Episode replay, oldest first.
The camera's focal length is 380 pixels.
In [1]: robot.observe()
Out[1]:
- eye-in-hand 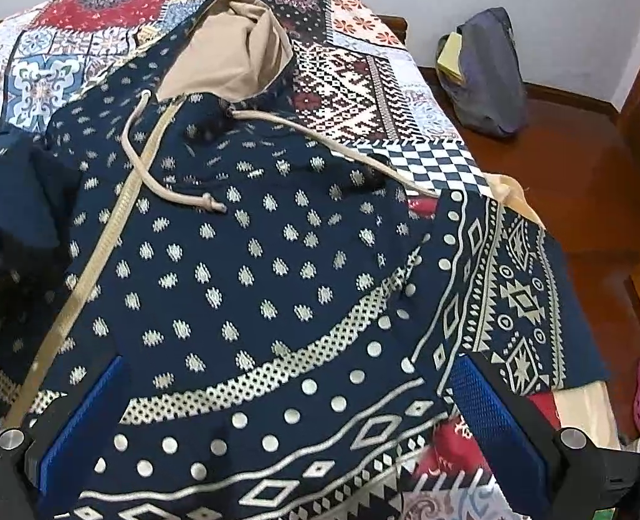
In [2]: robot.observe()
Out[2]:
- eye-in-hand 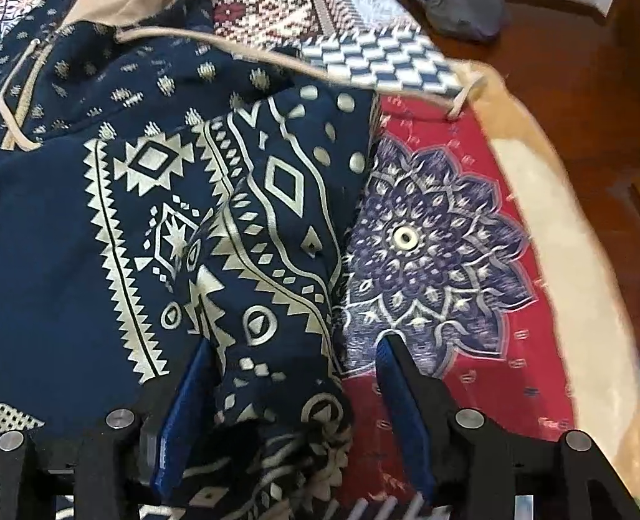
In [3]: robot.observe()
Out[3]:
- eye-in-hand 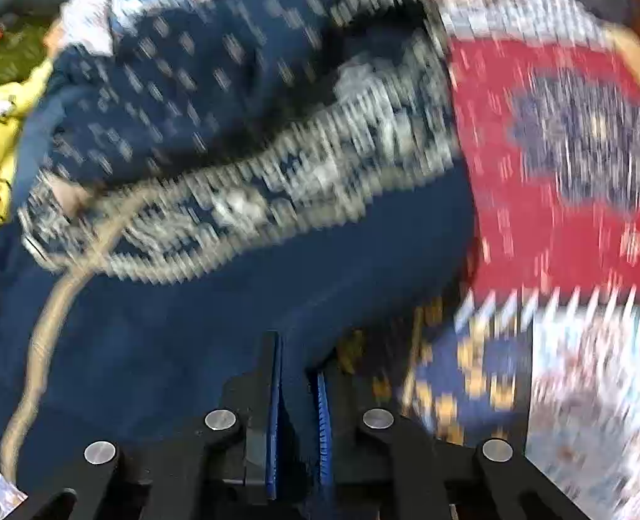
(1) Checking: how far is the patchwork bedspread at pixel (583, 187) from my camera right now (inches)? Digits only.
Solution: 6.3
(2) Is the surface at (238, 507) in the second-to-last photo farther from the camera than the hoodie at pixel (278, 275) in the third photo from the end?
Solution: no
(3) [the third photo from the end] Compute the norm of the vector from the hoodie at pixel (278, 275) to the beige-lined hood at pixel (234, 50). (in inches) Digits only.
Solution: 10.6
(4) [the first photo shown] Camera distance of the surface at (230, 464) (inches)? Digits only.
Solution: 6.5
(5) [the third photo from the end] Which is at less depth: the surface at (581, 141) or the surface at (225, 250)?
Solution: surface at (225, 250)
